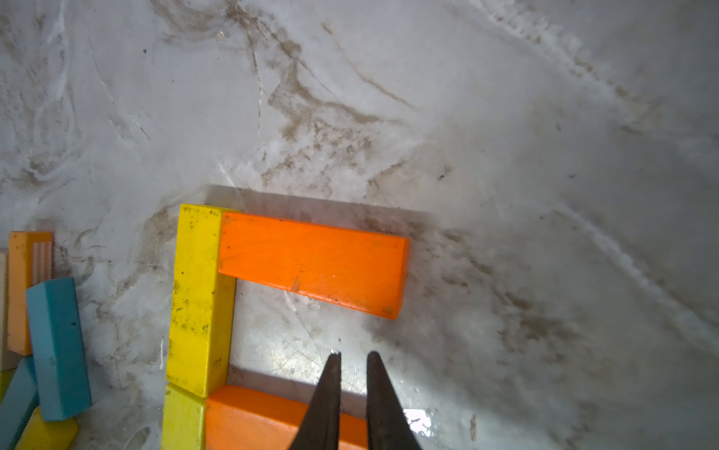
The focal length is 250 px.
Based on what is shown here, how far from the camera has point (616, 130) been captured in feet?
0.27

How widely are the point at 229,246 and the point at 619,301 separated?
6.00 inches

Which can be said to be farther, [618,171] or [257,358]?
[257,358]

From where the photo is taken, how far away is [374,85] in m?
0.11

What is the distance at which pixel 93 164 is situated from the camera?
0.594 feet

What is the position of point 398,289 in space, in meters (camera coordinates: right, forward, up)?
(0.016, 0.094, -0.023)

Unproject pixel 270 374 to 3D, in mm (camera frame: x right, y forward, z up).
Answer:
(-43, 129, -72)

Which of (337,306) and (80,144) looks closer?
(337,306)

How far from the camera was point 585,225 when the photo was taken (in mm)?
86

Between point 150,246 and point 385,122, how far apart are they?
0.16 metres

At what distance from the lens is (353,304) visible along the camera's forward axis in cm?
9.9

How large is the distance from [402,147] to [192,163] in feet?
0.40

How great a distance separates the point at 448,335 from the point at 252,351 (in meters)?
0.10

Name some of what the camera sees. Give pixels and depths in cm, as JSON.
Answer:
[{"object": "orange top bar", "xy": [311, 265], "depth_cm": 10.5}]

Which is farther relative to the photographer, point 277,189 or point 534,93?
point 277,189

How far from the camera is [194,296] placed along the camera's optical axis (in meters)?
0.13

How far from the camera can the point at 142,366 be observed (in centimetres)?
16.3

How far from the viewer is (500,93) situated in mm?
95
